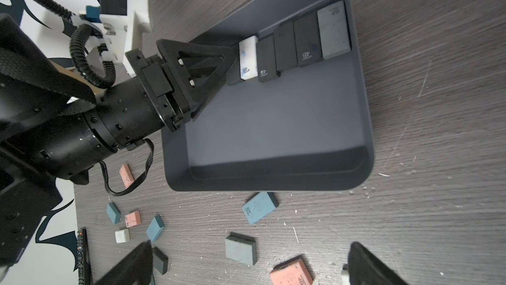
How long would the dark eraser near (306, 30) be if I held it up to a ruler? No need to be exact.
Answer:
Around 5 centimeters long.
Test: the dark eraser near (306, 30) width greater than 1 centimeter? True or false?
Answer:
True.
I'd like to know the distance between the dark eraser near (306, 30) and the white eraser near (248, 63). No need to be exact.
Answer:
The distance is about 8 centimeters.
